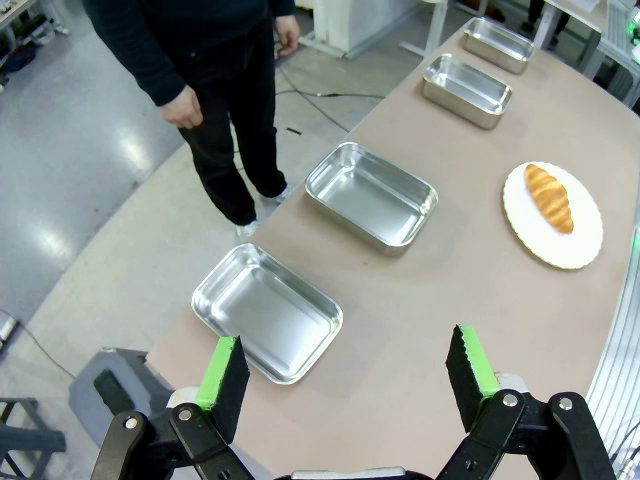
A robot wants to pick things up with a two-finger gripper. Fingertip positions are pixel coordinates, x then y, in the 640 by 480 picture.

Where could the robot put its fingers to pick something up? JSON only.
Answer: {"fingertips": [[271, 286], [294, 262]]}

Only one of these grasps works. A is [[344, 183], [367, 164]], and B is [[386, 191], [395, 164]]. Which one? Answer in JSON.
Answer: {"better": "B", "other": "too_narrow"}

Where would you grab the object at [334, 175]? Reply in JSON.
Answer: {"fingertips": [[403, 227], [427, 242]]}

